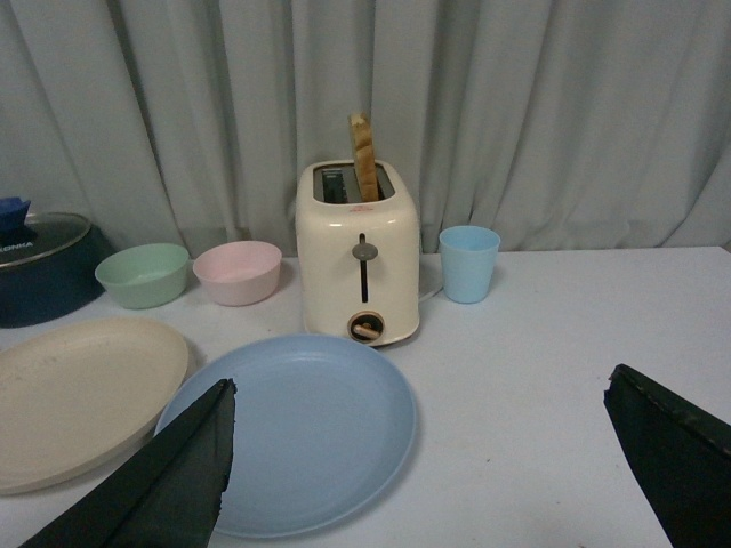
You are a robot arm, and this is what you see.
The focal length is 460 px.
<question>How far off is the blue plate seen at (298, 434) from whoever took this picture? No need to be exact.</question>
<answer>About 40 cm</answer>
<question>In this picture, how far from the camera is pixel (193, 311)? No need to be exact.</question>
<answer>About 57 cm</answer>
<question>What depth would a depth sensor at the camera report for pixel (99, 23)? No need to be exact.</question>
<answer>About 49 cm</answer>
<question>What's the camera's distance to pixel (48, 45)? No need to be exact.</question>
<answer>About 50 cm</answer>
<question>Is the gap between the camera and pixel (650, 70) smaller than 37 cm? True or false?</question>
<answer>False</answer>
